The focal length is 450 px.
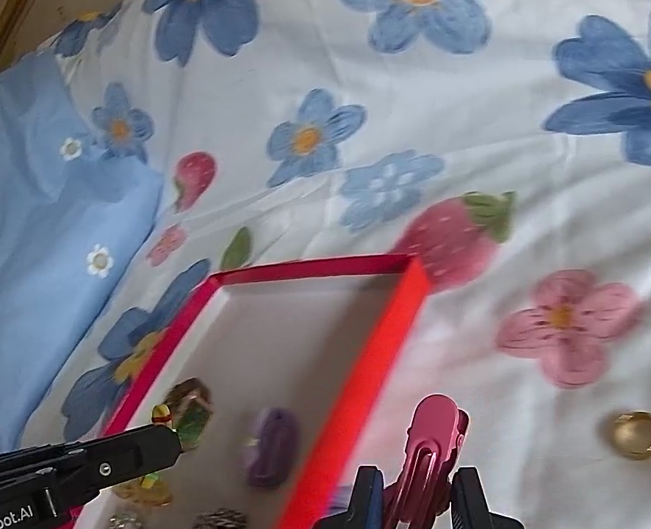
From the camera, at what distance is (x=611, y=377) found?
0.179 m

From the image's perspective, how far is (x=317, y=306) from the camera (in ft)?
1.050

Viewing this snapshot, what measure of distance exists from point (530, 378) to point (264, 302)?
0.718 ft

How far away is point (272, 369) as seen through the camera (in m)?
0.296

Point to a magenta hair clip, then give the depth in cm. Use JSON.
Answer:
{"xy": [422, 484], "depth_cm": 11.0}

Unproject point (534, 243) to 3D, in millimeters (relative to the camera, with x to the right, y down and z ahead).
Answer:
(137, -18, 280)

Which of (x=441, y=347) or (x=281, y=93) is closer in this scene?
(x=441, y=347)

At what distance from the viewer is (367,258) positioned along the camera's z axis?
290mm

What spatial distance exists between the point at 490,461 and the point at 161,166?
0.740 meters

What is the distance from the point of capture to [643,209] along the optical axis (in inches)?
9.60

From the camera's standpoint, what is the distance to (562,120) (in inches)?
14.83

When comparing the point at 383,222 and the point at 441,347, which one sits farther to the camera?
the point at 383,222

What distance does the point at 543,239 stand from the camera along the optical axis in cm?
27.8

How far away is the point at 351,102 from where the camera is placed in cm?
53.5

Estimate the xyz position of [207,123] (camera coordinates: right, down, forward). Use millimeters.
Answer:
(-184, -221, 659)

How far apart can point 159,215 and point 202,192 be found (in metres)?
0.125

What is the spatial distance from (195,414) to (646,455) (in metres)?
0.267

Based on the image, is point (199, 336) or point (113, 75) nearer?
point (199, 336)

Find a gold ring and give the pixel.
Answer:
[639,433]
